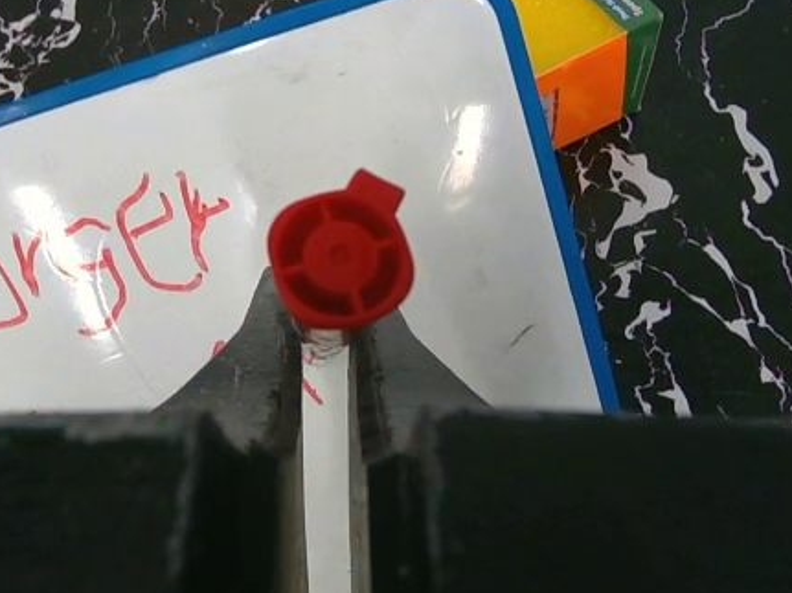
The true width of the red-capped marker near (342,265) is 1.6 centimetres.
The whiteboard near (57,248) and the red-capped marker near (342,265) sit about 16.9 centimetres from each other.
